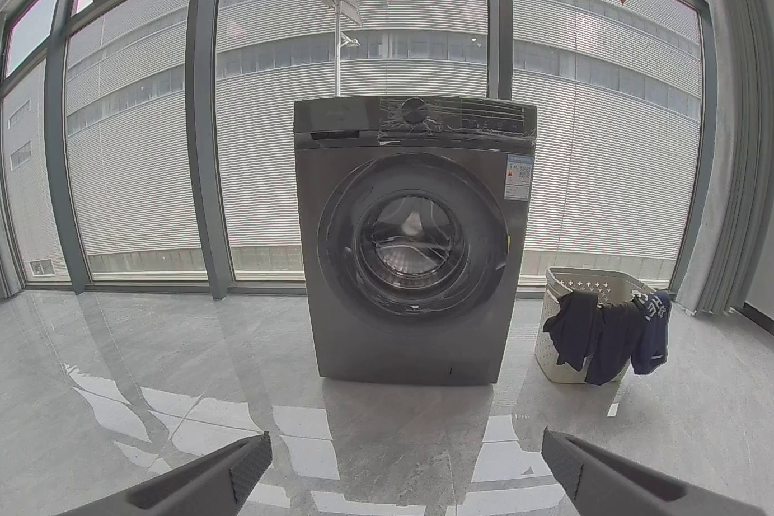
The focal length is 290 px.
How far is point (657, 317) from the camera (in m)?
0.728
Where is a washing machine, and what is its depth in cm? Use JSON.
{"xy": [413, 192], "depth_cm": 67.1}
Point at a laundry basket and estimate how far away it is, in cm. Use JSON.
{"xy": [615, 287], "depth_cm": 98.4}
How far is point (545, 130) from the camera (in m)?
1.278
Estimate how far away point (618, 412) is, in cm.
76.7
